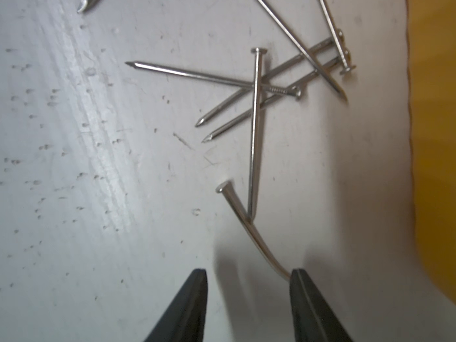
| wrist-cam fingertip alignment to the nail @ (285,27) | 1.5 centimeters to the right, 9.1 centimeters up. |
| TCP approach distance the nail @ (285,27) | 4.5 centimeters. |
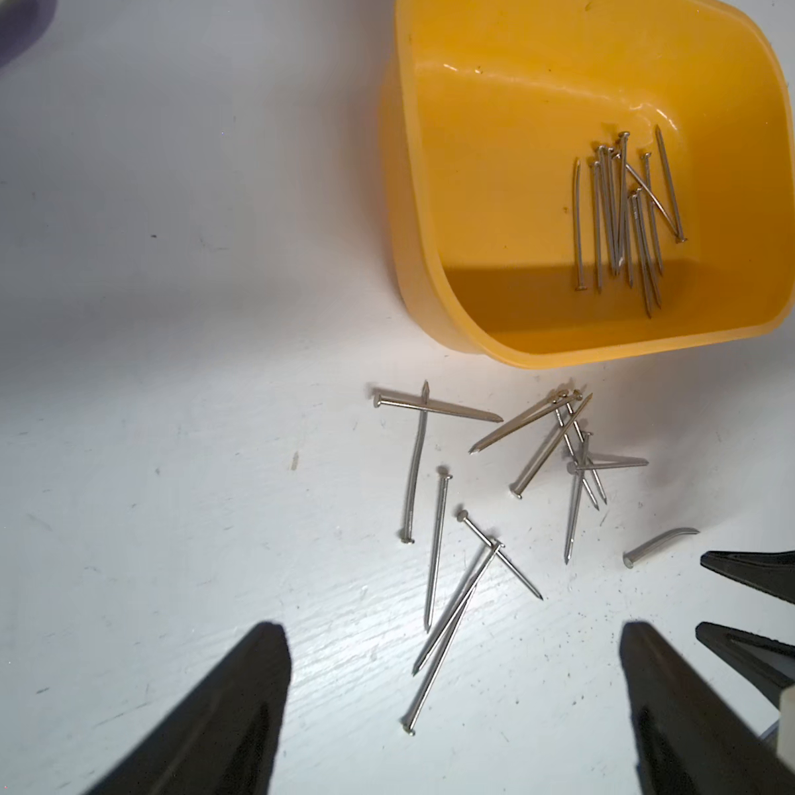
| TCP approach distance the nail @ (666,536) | 16.7 centimeters. |
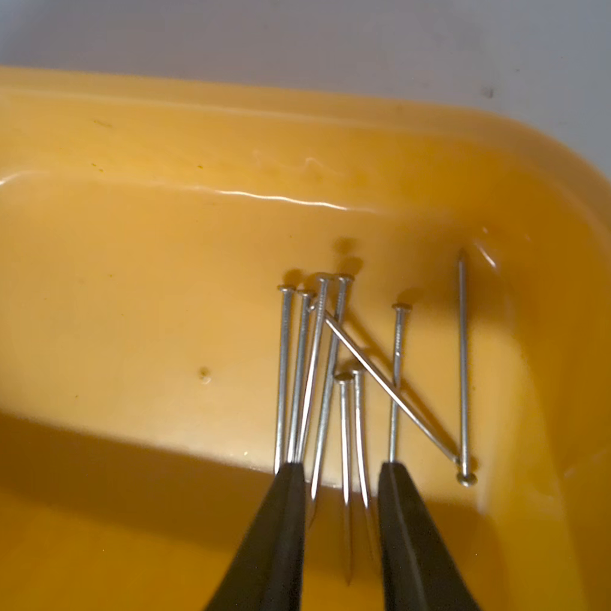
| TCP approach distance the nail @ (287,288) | 6.1 centimeters. |
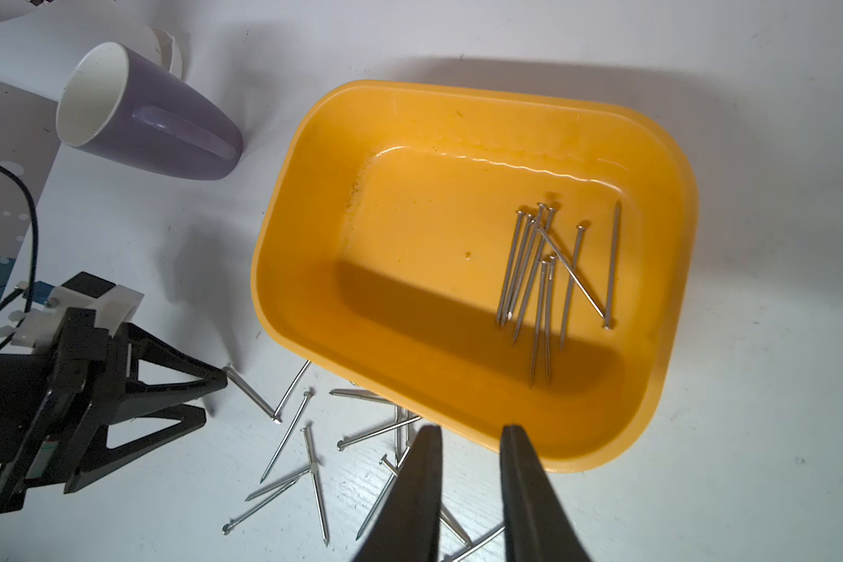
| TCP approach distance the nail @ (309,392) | 13.4 centimeters. |
